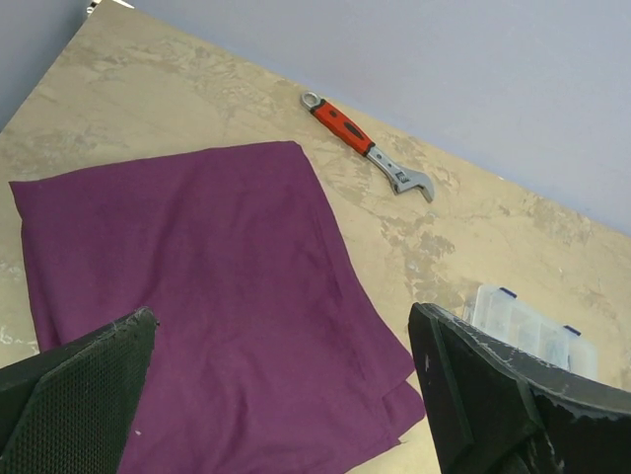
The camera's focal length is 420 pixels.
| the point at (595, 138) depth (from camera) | 66 centimeters |
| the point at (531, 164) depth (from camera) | 73 centimeters |
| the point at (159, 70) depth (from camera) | 58 centimeters |
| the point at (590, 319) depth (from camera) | 69 centimeters |
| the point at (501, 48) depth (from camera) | 57 centimeters |
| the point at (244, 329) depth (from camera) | 42 centimeters |
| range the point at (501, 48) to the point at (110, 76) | 52 centimeters |
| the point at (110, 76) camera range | 55 centimeters |
